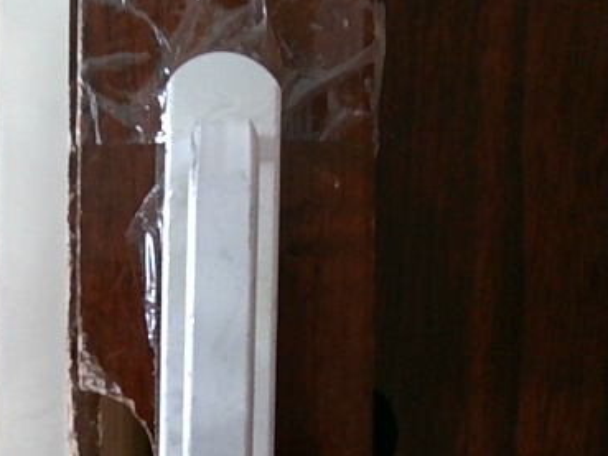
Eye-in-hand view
Operator: Tell me the distance from the camera to pixel 371,68.
Robot: 17.9 centimetres
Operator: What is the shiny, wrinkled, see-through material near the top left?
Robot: clear tape or plastic film
Operator: Going by depth from the camera, is pixel 511,395 the nearer one relative to pixel 257,331?
Robot: No
Operator: What's the camera depth reading for pixel 175,277?
Robot: 15.2 centimetres
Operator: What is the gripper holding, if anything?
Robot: can't tell; no gripper is clearly visible
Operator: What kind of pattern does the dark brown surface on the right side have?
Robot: wood grain
Operator: For this image, determine the depth of the white bar handle located at 216,339.
Robot: 13.2 centimetres
